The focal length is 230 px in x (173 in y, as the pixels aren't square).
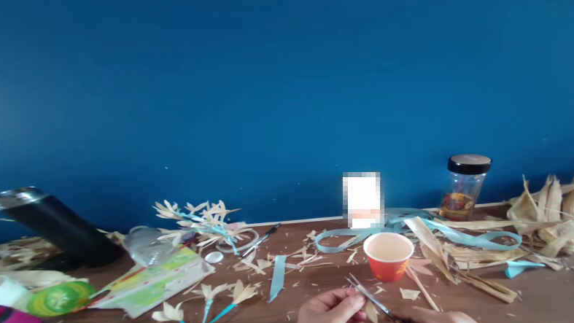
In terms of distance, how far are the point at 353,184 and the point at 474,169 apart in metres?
0.226

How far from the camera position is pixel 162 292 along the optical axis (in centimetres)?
38.7

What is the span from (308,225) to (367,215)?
14.6 cm

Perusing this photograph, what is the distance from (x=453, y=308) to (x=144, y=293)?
495mm

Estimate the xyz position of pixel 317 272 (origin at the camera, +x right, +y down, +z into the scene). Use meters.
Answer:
(0.049, 0.256, 0.358)

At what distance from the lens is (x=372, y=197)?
44.6 centimetres

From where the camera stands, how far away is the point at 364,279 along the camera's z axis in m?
0.320

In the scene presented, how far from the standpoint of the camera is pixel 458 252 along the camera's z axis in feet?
1.050

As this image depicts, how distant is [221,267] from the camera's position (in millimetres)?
428

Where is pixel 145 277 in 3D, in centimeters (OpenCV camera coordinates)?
(-25.9, 28.4, 43.8)

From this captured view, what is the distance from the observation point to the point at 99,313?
1.255 ft

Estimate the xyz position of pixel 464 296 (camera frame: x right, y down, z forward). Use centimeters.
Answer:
(25.2, 25.6, 23.9)

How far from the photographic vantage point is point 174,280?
40.7 centimetres

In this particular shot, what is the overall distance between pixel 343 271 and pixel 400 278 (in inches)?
3.85

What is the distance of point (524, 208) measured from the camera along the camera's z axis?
37.8 centimetres

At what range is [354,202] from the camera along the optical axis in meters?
0.452

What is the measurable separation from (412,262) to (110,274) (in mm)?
603
